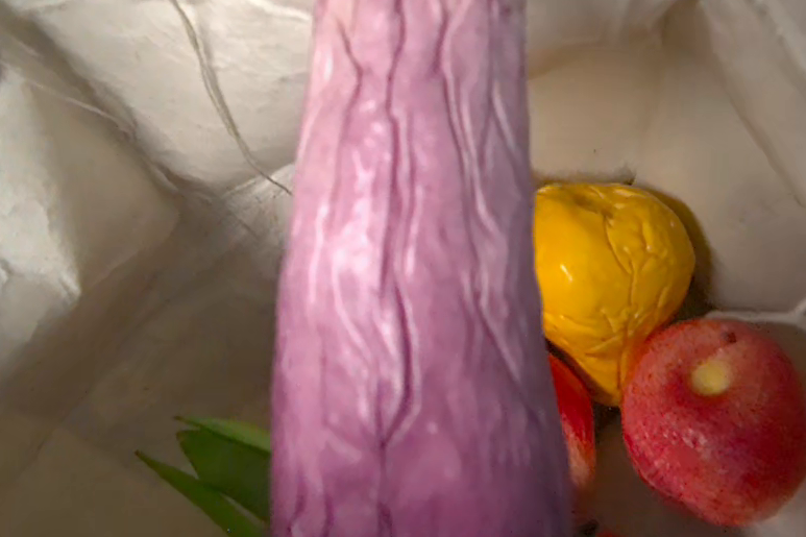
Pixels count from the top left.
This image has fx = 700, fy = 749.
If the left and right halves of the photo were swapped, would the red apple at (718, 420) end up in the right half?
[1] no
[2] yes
[1] no
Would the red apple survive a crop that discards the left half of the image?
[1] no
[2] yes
[2] yes
